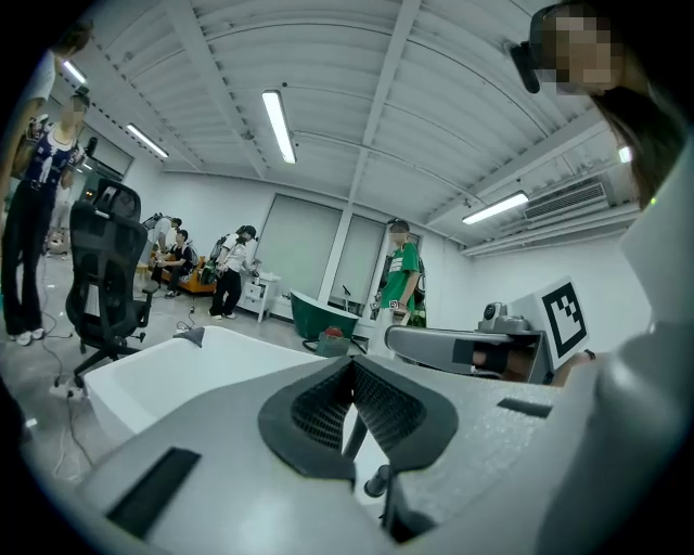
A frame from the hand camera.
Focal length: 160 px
Prompt: Which sits in front relative to the camera, the spot at pixel (439, 158) or the spot at pixel (310, 299)?
Response: spot at pixel (439, 158)

Prompt: Is it the case that the green tub is closer to the camera than the spot at pixel (251, 194)? (yes/no)
Response: yes

Prompt: what depth is the spot at pixel (200, 223) at
[feet] Digits only.
Response: 9.8

